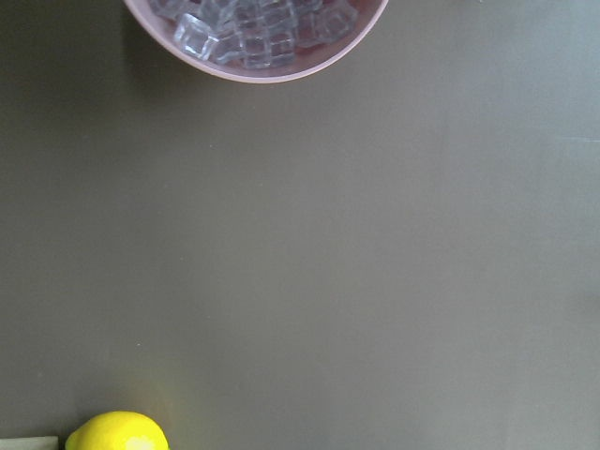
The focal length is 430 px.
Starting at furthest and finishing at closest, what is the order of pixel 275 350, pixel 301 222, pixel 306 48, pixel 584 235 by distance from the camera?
pixel 584 235 → pixel 275 350 → pixel 301 222 → pixel 306 48

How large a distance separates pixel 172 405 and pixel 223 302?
0.125 meters

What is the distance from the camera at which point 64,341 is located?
0.414 m

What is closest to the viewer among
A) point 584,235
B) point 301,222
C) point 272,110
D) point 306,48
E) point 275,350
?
point 306,48

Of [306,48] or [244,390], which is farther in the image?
[244,390]

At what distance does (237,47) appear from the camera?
32.6 centimetres

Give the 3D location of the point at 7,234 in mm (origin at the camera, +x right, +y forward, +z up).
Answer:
(-260, 383, -10)

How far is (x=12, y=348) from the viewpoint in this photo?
1.338 ft

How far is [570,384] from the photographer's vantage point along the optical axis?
54.1cm

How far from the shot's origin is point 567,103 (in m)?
0.448

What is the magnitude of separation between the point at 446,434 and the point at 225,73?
0.484 meters

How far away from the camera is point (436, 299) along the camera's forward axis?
18.76 inches

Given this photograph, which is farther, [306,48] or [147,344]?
[147,344]

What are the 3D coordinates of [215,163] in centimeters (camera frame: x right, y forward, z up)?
(-7.9, 40.0, 5.5)

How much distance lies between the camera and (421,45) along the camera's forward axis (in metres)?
0.407

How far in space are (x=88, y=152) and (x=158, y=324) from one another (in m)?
0.175

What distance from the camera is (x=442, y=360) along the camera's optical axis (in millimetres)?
497

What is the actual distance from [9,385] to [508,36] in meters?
0.589

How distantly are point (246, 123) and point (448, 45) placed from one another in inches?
8.12

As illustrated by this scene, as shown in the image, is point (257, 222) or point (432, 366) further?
point (432, 366)

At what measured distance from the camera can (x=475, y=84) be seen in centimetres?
42.6

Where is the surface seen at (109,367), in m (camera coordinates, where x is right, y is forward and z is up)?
(-0.190, 0.429, -0.142)

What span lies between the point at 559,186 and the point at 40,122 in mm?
513
